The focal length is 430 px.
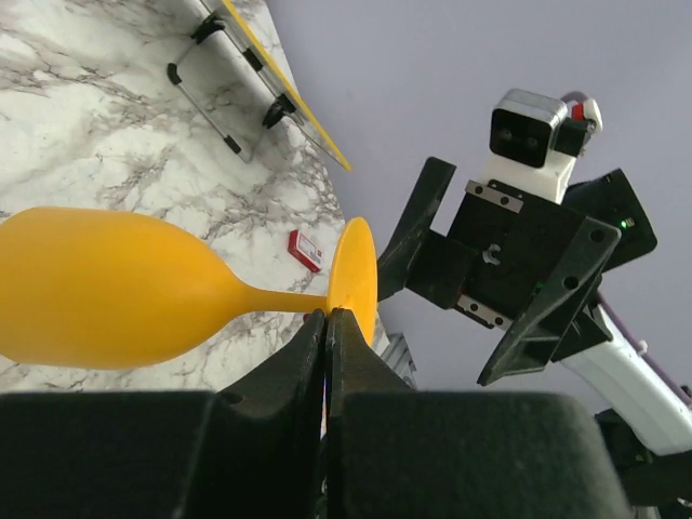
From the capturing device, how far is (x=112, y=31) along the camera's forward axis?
1.481ft

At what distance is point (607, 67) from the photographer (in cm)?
64.5

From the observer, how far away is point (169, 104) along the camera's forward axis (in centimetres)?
49.6

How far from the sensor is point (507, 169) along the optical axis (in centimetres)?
30.5

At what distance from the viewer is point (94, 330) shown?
0.174 metres

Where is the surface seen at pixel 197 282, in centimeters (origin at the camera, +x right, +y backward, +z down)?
(-6.7, -18.5, 0.8)

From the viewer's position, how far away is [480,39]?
694 millimetres

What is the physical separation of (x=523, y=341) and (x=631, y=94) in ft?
1.958

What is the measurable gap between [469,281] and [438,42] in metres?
0.567

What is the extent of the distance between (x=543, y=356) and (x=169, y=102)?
47.8cm

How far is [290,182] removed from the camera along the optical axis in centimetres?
68.5

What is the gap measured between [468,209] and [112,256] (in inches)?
9.29

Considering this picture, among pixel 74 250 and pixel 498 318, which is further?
pixel 498 318

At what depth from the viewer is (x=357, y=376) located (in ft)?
0.281

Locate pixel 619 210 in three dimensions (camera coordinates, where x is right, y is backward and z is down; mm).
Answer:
(204, -319, -42)

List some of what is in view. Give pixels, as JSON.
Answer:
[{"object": "wine glass", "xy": [109, 285]}]

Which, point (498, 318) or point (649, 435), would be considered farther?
point (649, 435)

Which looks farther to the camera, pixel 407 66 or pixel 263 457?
pixel 407 66
